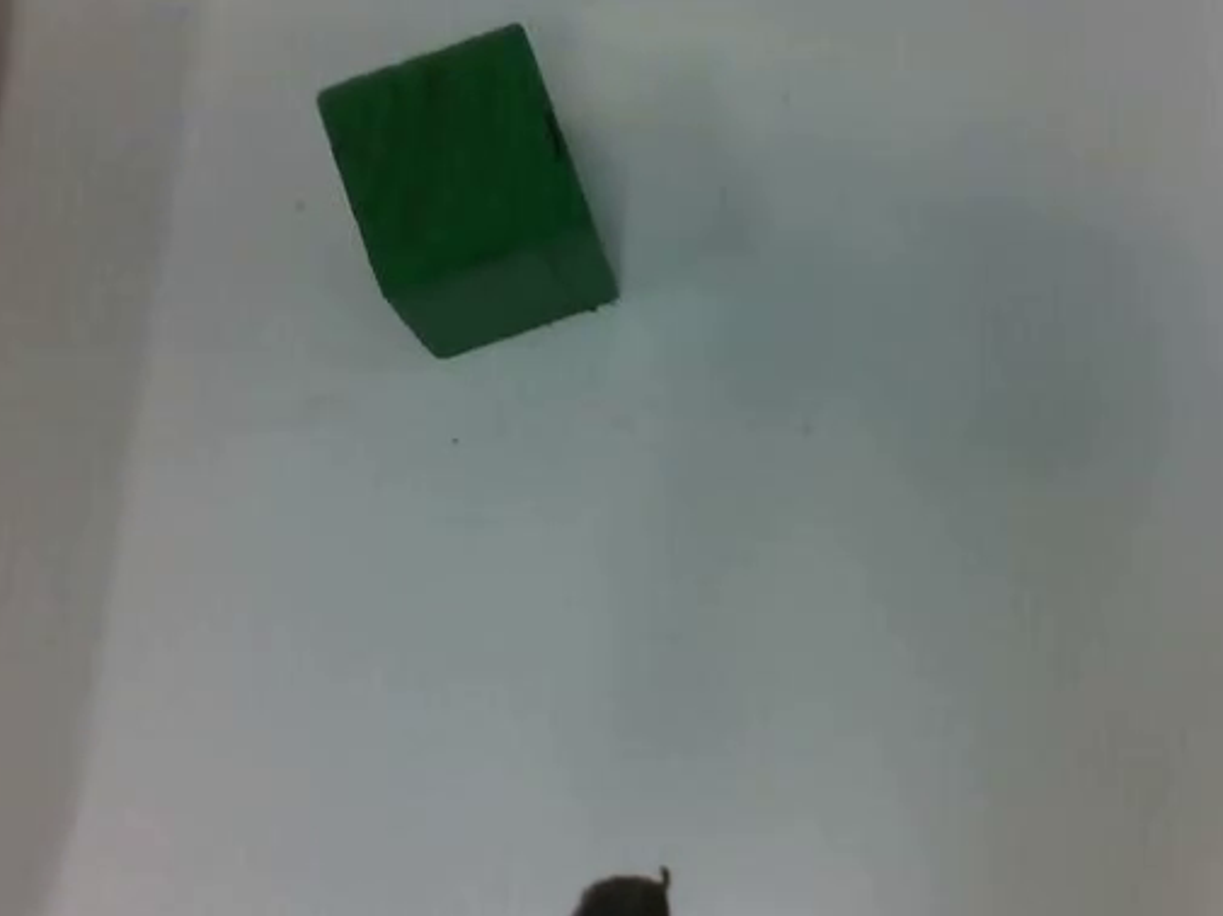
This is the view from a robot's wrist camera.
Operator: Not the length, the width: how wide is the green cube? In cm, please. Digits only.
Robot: 4.8
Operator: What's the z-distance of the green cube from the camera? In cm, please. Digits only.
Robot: 32.7
